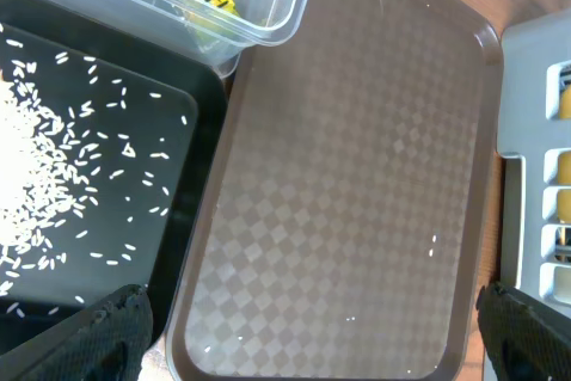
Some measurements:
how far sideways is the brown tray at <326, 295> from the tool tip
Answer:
12mm to the right, roughly.
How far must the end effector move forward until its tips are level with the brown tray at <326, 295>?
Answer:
180mm more.
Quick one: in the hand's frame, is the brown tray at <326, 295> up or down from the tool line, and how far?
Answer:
Go 174mm down.
